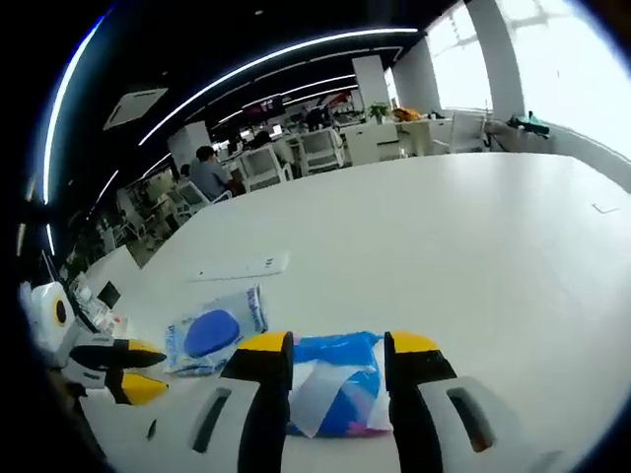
- dist the blue disc at (x=215, y=333) to pixel (x=196, y=168): 2.659 m.
- foreground pick, the blue disc at (x=215, y=333) vs the blue wipes pack at (x=338, y=389): The blue wipes pack.
- farther object (pixel (x=470, y=298) | pixel (x=196, y=168)): Pixel (x=196, y=168).
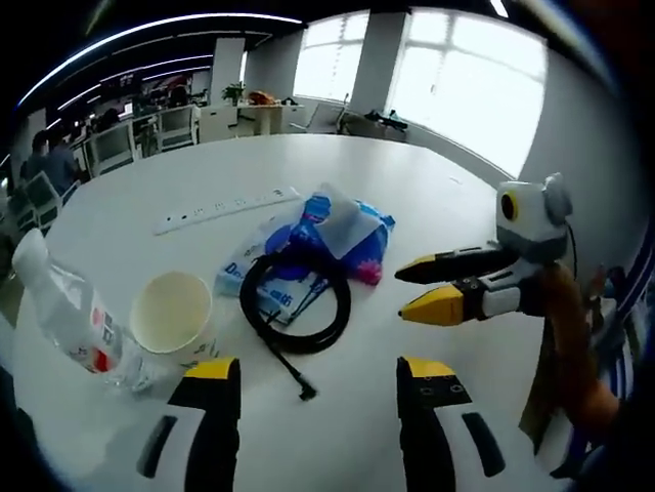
- dist the white power strip at (x=225, y=208) to the flat blue packet at (x=234, y=275): 0.193 m.
- foreground pick, the white power strip at (x=225, y=208) vs the paper cup at (x=172, y=313): The paper cup.
- farther object (the blue tissue pack at (x=348, y=234) | pixel (x=367, y=369)): The blue tissue pack at (x=348, y=234).
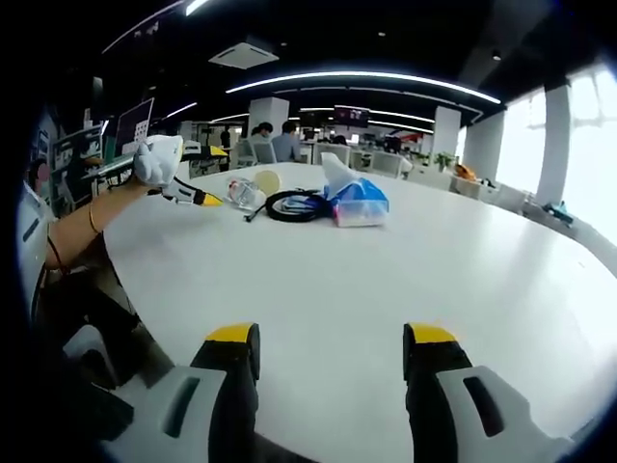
- dist pixel (x=441, y=181) to the table at (x=386, y=270): 3.500 m.
- foreground pick, pixel (x=216, y=225) vs the table at (x=386, y=270): The table at (x=386, y=270).
- farther object (pixel (x=441, y=181) | pixel (x=388, y=227)): Pixel (x=441, y=181).
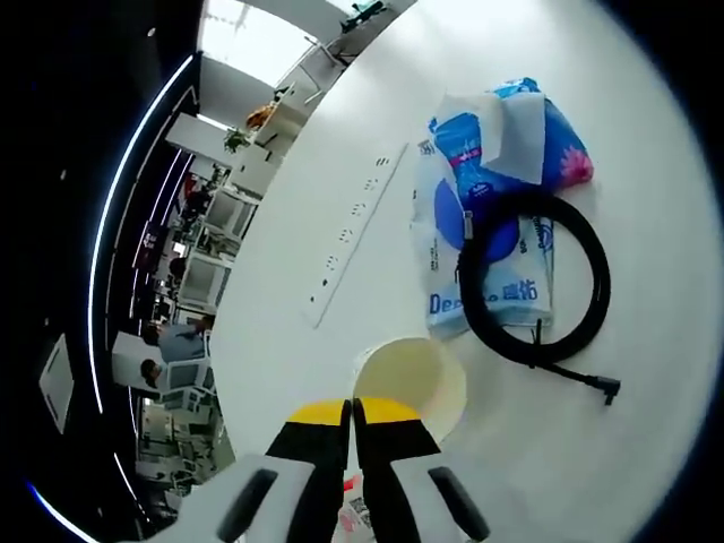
- dist the pale yellow paper cup at (x=415, y=382) to pixel (x=306, y=437): 0.077 m.
- foreground pick, pixel (x=502, y=279) vs pixel (x=174, y=365): Pixel (x=502, y=279).
- farther object (pixel (x=347, y=406) | the pale yellow paper cup at (x=415, y=382)): The pale yellow paper cup at (x=415, y=382).
